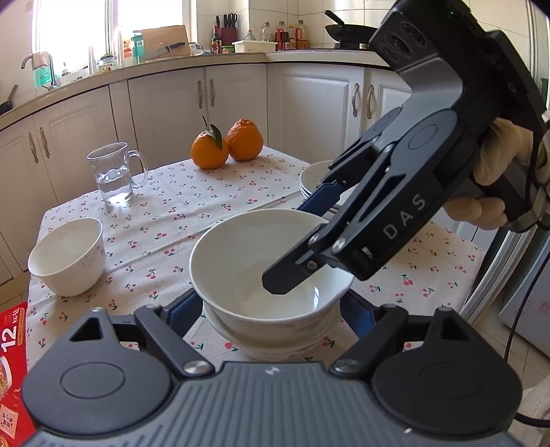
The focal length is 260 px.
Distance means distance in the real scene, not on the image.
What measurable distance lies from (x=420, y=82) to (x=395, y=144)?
0.174ft

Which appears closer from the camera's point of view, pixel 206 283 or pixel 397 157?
pixel 397 157

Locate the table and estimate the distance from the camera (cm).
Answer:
(206,199), 40.6 cm

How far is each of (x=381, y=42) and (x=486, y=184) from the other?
0.348 feet

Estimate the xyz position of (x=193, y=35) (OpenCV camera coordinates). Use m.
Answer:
(-0.528, -1.308, 1.282)

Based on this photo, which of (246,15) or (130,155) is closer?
(130,155)

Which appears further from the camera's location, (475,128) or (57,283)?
(57,283)

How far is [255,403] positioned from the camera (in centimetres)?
4.6

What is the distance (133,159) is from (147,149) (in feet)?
0.261

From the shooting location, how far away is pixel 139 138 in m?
1.009

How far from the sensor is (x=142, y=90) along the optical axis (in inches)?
35.48

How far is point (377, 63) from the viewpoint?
2.373 feet

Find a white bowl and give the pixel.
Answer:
[261, 261]

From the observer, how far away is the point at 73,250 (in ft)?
0.848

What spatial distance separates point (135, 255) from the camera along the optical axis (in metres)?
0.294

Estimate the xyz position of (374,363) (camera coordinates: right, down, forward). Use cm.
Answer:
(2.9, 3.7, 6.1)

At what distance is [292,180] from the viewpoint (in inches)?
18.35

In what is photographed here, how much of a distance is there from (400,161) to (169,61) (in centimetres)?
117.0

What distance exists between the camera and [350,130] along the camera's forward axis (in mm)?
1002
